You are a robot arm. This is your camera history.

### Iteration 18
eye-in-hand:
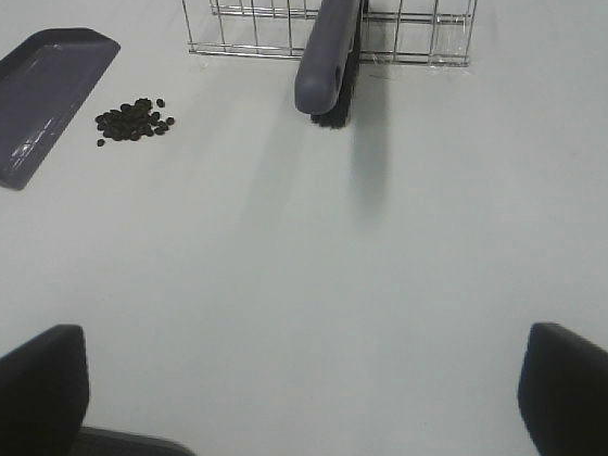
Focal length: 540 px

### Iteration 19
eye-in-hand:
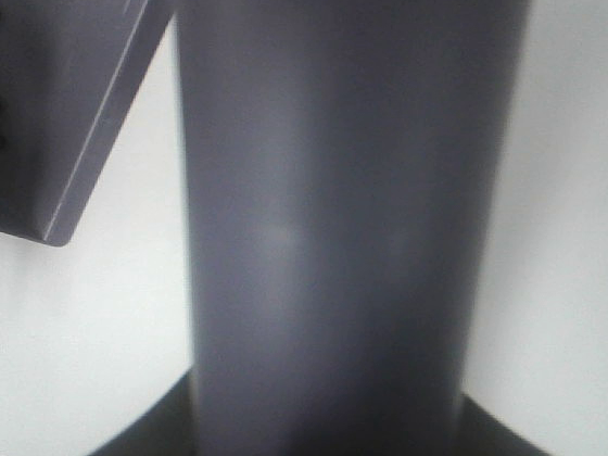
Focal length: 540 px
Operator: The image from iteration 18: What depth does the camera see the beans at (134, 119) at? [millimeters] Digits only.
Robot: 517
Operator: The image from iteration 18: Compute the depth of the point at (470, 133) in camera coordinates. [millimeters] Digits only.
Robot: 492
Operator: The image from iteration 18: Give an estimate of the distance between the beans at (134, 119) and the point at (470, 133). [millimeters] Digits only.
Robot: 314
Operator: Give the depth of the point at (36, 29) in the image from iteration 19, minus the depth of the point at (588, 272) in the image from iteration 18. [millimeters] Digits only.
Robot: -164
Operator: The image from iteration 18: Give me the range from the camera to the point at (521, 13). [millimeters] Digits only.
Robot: 609
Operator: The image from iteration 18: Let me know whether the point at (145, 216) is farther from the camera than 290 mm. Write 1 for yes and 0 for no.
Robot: 1
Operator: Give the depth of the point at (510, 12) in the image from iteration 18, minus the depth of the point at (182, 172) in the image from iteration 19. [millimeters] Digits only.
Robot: 367
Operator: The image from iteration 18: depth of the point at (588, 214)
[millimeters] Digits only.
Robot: 429
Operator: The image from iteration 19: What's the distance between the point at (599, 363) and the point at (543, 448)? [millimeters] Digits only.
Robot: 51
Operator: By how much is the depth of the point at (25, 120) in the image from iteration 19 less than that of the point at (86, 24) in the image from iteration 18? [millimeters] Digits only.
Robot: 377
